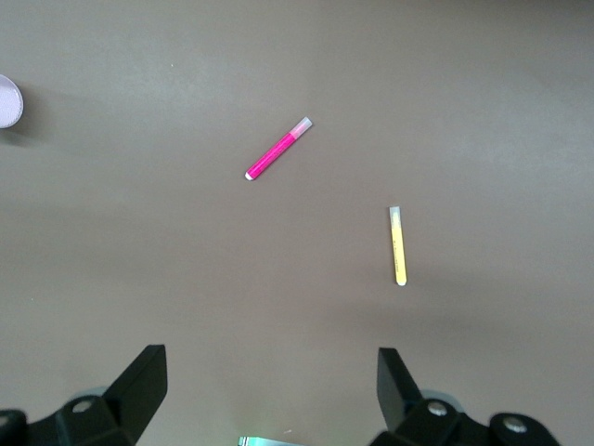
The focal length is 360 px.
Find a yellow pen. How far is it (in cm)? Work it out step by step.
Position in the image: (396, 244)
Opposite edges: (394, 206), (401, 285)
Span in the image = sqrt((401 - 394)^2 + (285 - 206)^2) = 79 px
True span: about 13.2 cm
Depth = focal length * true span / span in the image = 360 * 13.2 / 79 = 60.2 cm
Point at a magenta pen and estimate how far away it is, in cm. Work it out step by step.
Position in the image: (278, 149)
Opposite edges: (247, 178), (309, 120)
Span in the image = sqrt((309 - 247)^2 + (178 - 120)^2) = 85 px
True span: about 13.4 cm
Depth = focal length * true span / span in the image = 360 * 13.4 / 85 = 56.8 cm
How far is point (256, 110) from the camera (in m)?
0.565
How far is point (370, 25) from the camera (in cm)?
54.1
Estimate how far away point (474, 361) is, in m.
0.628
